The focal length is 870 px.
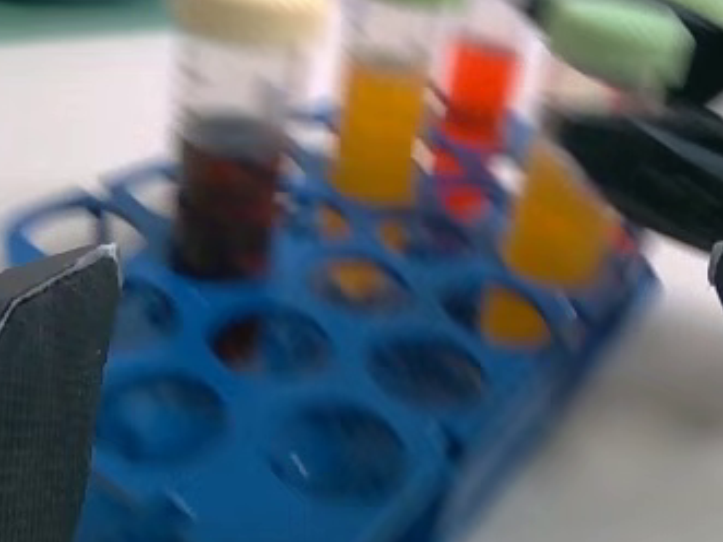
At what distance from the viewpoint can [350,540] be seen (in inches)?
6.30

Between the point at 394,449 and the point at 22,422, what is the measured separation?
0.121 metres

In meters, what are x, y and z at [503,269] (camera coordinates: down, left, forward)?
(-0.001, -0.040, 0.249)

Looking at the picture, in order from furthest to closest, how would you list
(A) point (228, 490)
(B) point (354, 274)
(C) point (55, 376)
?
(B) point (354, 274), (A) point (228, 490), (C) point (55, 376)

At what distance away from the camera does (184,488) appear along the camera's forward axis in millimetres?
163

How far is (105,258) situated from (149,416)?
0.332 feet

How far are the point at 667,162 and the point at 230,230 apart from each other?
104 mm

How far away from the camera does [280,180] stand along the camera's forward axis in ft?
0.689

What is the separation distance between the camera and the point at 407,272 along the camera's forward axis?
0.245m

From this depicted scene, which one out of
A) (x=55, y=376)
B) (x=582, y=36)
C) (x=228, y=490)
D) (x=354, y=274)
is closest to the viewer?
(x=55, y=376)

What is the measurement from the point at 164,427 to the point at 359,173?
0.370ft

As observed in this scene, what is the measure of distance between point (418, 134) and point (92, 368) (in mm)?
188

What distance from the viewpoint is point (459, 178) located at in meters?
0.312

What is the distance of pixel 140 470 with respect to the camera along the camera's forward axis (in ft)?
0.545

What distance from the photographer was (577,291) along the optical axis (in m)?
0.246

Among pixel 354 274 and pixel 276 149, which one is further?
pixel 354 274

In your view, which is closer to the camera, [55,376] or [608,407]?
[55,376]

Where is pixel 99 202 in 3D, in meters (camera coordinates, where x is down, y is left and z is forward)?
(-0.020, 0.075, 0.244)

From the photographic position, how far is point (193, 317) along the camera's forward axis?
21.0 cm

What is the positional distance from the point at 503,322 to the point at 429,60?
0.079 metres

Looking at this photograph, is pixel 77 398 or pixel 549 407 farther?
pixel 549 407

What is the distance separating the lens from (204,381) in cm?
19.0

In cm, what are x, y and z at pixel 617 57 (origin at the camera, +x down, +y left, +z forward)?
(-5.0, -6.0, 20.1)
